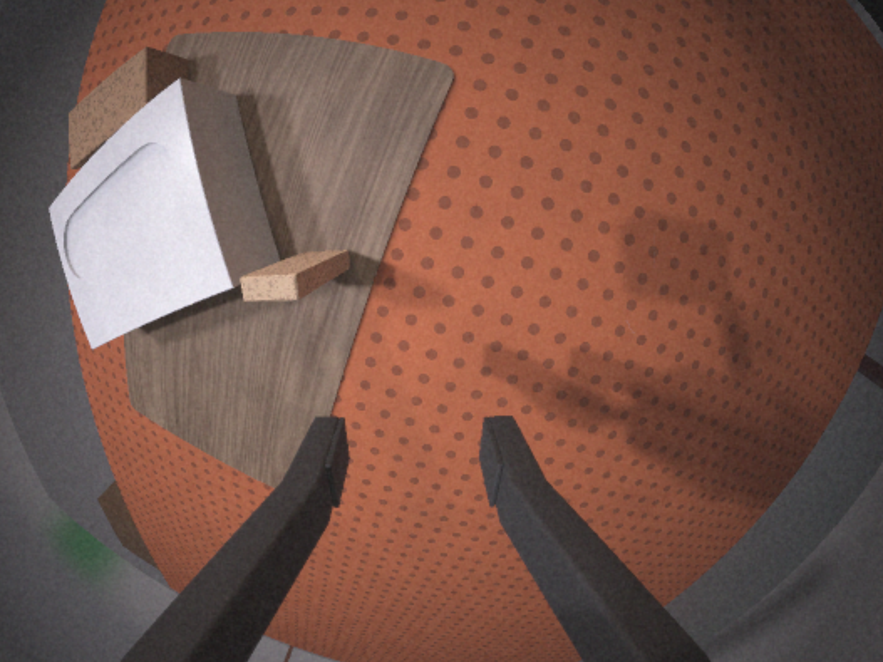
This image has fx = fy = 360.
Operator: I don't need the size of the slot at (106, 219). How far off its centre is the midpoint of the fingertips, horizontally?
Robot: ~234 millimetres
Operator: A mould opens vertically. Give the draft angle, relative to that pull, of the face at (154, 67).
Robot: ~1°
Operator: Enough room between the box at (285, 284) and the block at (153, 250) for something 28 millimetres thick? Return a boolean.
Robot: false
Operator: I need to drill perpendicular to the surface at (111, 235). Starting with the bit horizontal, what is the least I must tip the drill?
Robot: ~90°
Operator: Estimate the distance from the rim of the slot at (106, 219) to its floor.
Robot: ~3 millimetres
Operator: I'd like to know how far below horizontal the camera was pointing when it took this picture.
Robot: ~69°
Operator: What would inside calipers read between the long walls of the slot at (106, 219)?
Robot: ~54 millimetres
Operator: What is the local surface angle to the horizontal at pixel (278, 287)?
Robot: ~0°
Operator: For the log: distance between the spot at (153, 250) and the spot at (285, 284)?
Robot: ~108 millimetres
